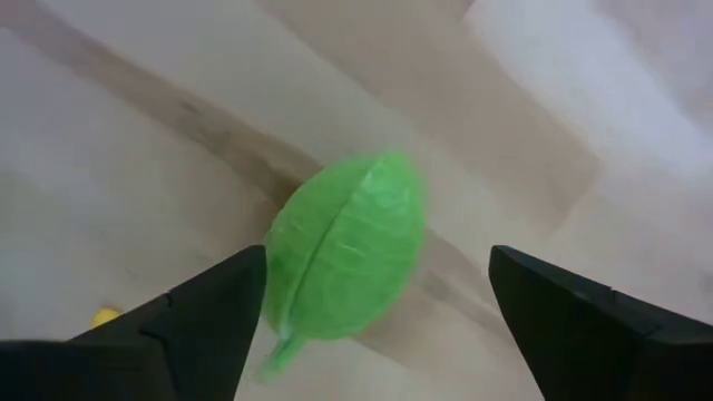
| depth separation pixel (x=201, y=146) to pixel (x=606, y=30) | 2.3 cm. |
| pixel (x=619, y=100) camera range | 16.4 cm. |
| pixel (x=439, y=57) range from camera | 14.4 cm. |
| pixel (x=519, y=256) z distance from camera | 9.7 cm. |
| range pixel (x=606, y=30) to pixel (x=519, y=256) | 12.5 cm. |
